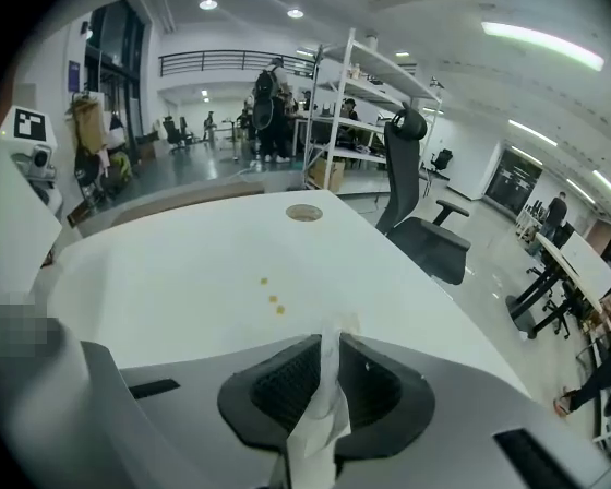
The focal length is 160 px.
1. How much farther off is the spot at (299, 157) than the spot at (276, 395)? Report lengths in cm. A rough figure will do. Write numbers in words.
Two hundred ninety centimetres
2. what depth is the yellow spots @ (273, 298) at
Report lengths in cm. A rough figure will do. Write numbers in words.
Fourteen centimetres
3. nearer the camera? the spot at (395, 213) or the spot at (326, 272)
The spot at (326, 272)
